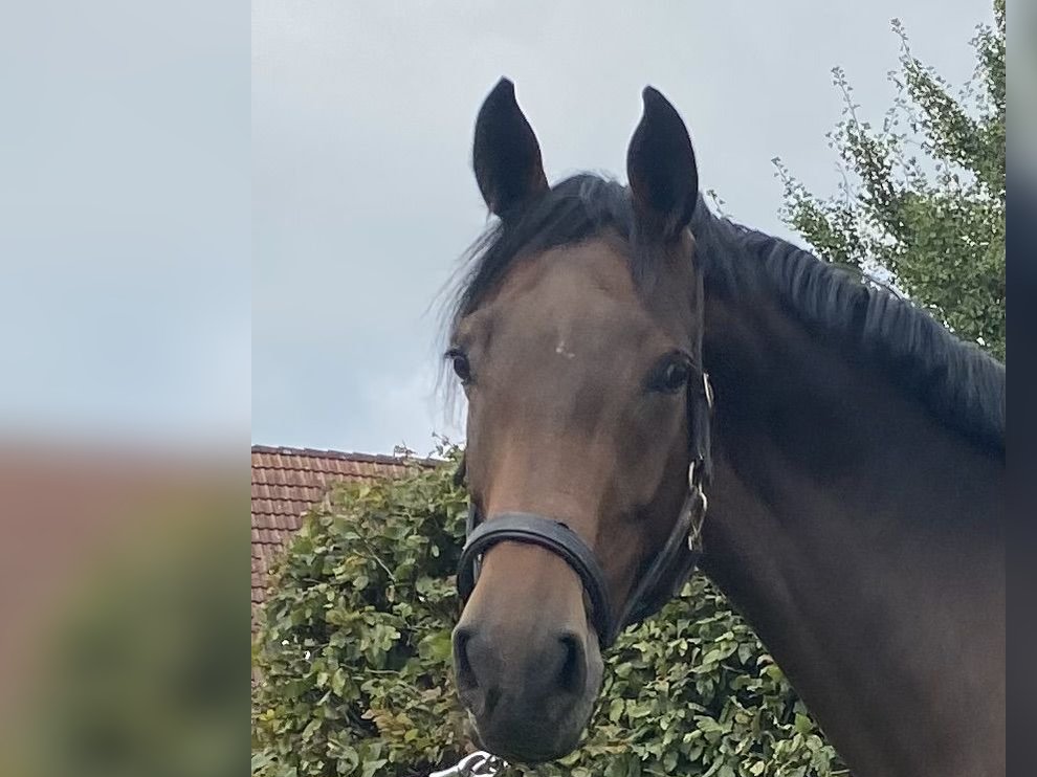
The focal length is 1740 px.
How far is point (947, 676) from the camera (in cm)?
167.7
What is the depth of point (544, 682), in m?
1.52
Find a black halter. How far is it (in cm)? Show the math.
Location: (580, 551)
Endpoints: (463, 599), (709, 479)
Span in pixels = sqrt((709 - 463)^2 + (599 - 479)^2) = 274 px
Real span: about 26.1 cm
Distance = focal length * real span / span in pixels = 1740 * 26.1 / 274 = 165.7 cm
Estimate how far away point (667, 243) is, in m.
1.69
